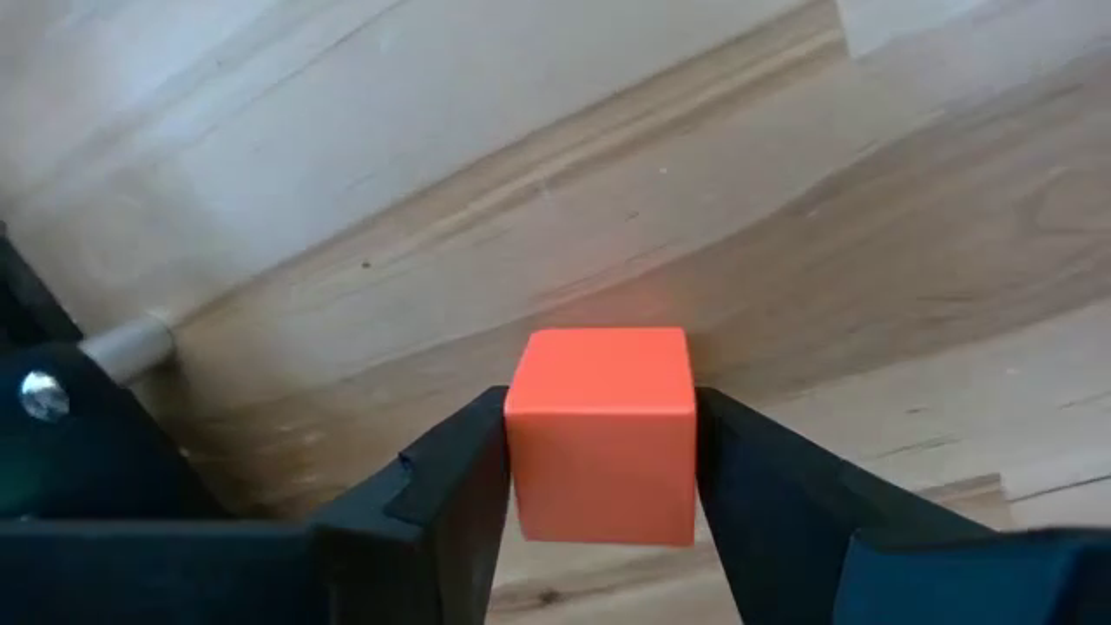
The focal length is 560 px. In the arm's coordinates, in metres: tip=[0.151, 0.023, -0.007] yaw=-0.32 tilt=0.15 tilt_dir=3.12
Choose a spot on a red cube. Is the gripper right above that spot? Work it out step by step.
Red cube: pixel (604, 433)
Where the gripper would land: (611, 416)
Offset right in the image: about -0.001 m
Offset up in the image: about 0.008 m, ignoring height (the point only appears below the landing spot because of the viewpoint)
Image right, in the arm's axes = (cos(yaw), sin(yaw)) = (cos(-0.32), sin(-0.32)) = (0.949, -0.315)
Image up, in the arm's axes = (-sin(yaw), cos(yaw)) = (0.315, 0.949)
Move = offset right * image right + offset up * image up = -0.001 * (0.949, -0.315) + 0.008 * (0.315, 0.949) = (0.002, 0.008) m
Goal = tip + move = (0.151, 0.023) + (0.002, 0.008) = (0.153, 0.031) m
Distance to move = sqrt(0.002^2 + 0.008^2) = 0.008 m
Lined up (within 0.02 m)? 0.008 < 0.02, so yes
